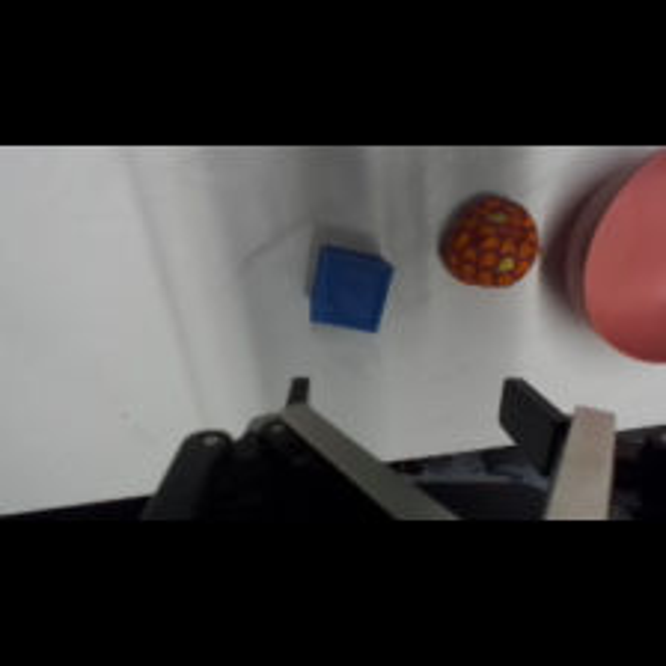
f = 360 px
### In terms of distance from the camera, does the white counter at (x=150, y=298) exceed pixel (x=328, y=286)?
Yes

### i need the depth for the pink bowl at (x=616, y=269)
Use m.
0.330 metres

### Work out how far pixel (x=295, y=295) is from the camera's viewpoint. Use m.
0.332 metres

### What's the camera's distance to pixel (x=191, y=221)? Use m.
0.308 metres

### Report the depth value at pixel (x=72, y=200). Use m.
0.300 metres

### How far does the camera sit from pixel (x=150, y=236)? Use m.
0.311 metres

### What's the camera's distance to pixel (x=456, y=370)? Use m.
0.364 metres

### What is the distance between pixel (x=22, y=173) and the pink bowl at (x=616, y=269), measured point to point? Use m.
0.519 metres

